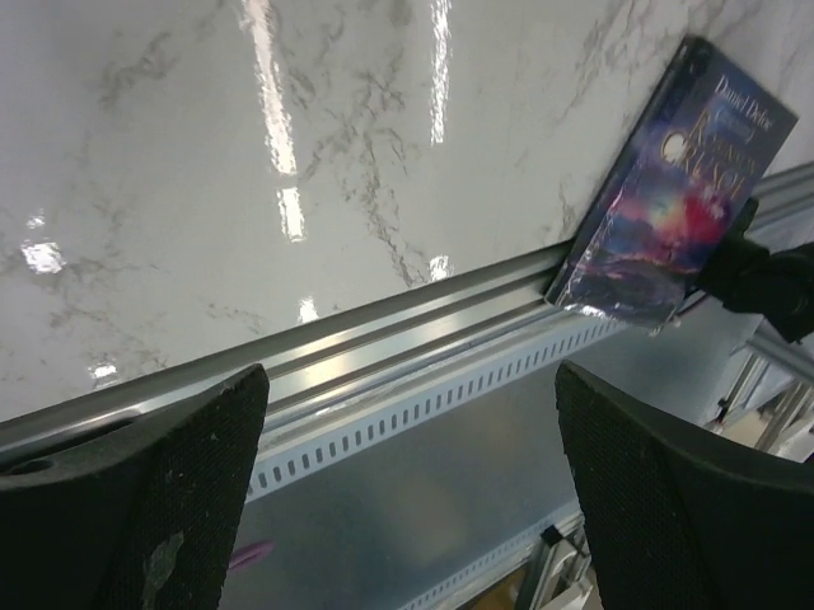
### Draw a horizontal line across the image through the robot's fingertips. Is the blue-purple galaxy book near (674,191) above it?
Yes.

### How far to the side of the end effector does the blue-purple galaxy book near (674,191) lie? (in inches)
Right 8.3 inches.

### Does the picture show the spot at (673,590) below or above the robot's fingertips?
Below.

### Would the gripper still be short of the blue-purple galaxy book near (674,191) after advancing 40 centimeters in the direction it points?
No.

